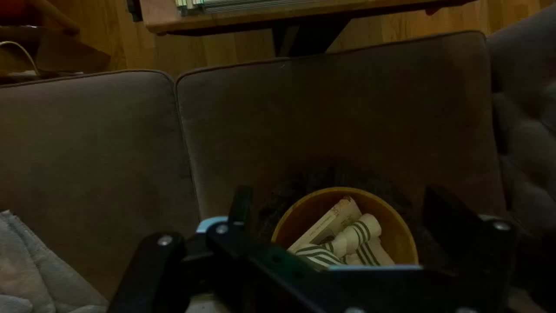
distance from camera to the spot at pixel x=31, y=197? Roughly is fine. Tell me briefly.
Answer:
It's 73 centimeters away.
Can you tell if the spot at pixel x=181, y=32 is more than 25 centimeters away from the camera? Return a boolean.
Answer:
true
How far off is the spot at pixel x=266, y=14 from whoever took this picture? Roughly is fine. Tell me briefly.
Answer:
The camera is 48 centimeters from the spot at pixel x=266, y=14.
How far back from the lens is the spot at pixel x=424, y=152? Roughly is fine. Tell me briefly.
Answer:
Looks like 81 centimeters.
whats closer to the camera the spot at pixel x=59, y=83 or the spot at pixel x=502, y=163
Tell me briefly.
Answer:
The spot at pixel x=59, y=83, I think.
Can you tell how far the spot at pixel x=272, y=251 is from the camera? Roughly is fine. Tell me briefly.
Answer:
Around 10 centimeters.
